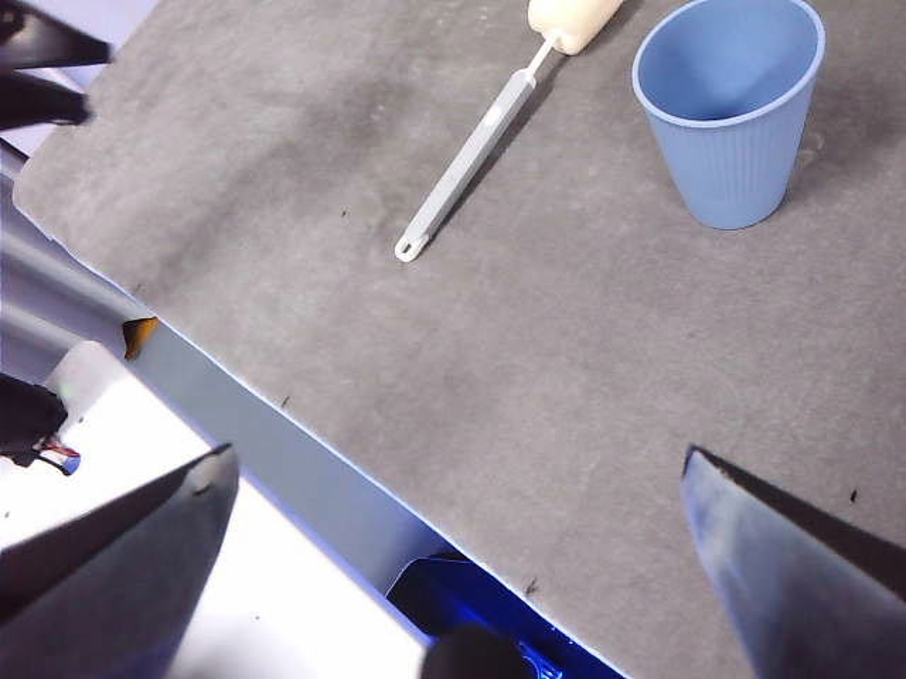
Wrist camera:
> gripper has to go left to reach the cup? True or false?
False.
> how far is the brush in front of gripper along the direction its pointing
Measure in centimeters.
35.1
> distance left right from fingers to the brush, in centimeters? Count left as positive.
-0.3
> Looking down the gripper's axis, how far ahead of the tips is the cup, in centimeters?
26.2
